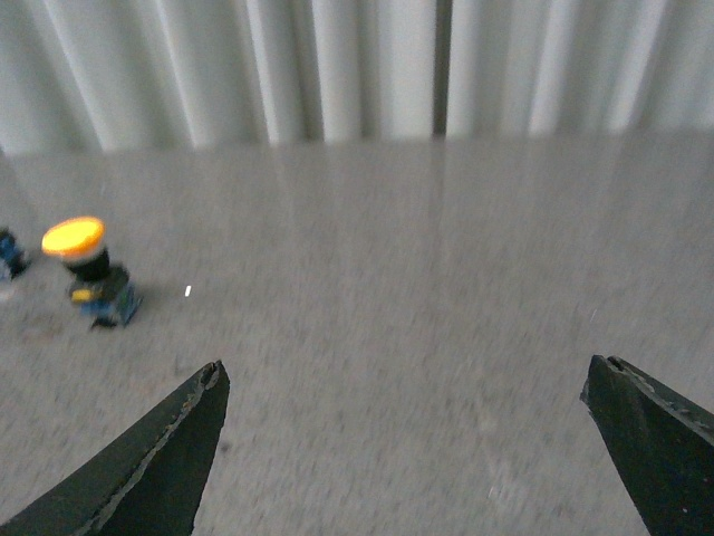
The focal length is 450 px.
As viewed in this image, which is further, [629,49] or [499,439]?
[629,49]

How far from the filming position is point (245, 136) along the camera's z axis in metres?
0.687

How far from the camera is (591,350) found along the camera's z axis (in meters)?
0.286

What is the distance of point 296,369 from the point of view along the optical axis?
0.288 metres

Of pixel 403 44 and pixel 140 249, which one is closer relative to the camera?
pixel 140 249

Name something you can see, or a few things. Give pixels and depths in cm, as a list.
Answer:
- yellow button (75,236): 29.0 cm

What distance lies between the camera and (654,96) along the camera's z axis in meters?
0.626

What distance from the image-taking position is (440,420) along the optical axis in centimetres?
24.9

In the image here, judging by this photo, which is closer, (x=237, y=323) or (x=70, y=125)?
(x=237, y=323)

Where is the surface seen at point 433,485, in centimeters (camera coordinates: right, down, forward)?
(3.8, 10.5, 21.9)

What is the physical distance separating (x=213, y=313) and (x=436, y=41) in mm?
478

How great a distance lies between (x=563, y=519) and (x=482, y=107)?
22.16 inches

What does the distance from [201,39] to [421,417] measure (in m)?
0.569

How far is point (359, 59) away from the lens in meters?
0.614

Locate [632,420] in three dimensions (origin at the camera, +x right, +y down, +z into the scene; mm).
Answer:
(53, 28, 85)

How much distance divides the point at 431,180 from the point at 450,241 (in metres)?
0.137

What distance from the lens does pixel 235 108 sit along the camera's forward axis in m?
0.657

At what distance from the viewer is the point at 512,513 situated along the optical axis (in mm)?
206
